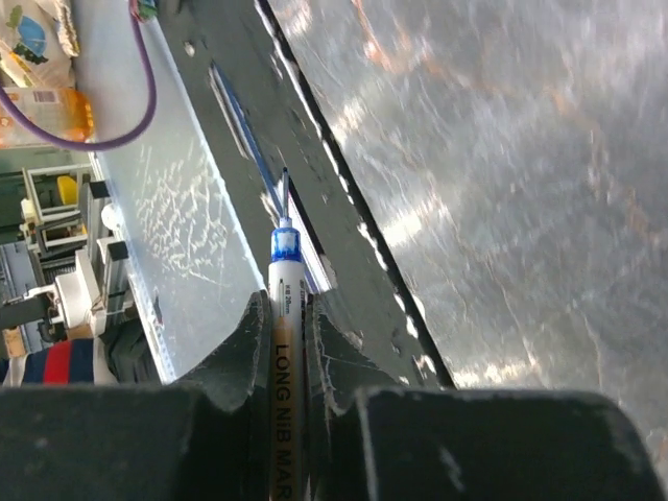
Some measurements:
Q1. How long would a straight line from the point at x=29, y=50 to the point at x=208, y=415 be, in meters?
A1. 0.806 m

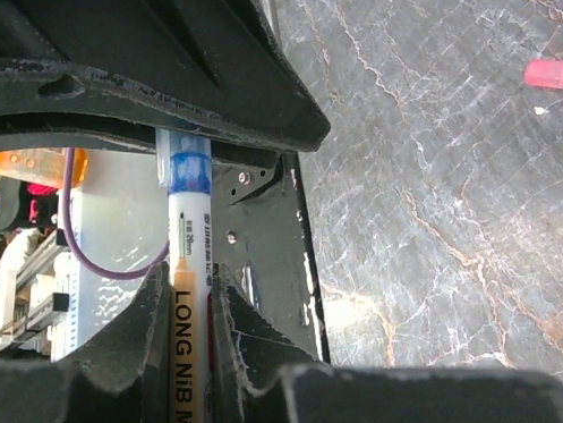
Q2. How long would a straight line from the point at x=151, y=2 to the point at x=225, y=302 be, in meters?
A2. 0.073 m

